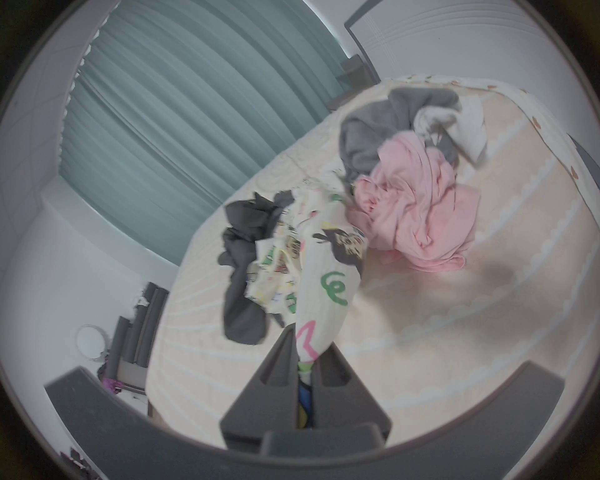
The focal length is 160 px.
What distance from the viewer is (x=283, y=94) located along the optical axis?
3.097 ft

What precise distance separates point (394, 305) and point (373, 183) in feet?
0.561

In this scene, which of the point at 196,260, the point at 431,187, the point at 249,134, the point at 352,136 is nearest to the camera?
the point at 431,187

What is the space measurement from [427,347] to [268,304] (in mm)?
268

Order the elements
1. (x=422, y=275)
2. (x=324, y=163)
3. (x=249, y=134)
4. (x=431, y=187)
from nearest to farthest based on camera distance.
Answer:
(x=431, y=187) < (x=422, y=275) < (x=324, y=163) < (x=249, y=134)

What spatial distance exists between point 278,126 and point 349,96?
0.581 m

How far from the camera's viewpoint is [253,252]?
1.080ft

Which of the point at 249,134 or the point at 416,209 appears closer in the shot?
the point at 416,209

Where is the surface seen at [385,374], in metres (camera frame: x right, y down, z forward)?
(0.102, 0.159, 0.143)

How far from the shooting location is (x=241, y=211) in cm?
36.1

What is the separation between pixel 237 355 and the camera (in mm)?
299

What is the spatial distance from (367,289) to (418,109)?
10.60 inches

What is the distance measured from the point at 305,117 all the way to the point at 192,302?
1.429 metres

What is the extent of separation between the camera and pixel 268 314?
11.85 inches

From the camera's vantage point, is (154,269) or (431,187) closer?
(431,187)

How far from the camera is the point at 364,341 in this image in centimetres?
18.0

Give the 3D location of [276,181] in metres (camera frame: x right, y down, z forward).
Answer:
(-0.100, -0.260, 0.691)

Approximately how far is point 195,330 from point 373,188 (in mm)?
668

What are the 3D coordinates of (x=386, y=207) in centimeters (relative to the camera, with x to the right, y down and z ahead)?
(11.4, -4.2, 19.4)

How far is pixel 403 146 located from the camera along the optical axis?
150mm

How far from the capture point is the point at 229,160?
49.95 inches

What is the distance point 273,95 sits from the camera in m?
0.945

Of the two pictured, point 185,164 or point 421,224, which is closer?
point 421,224
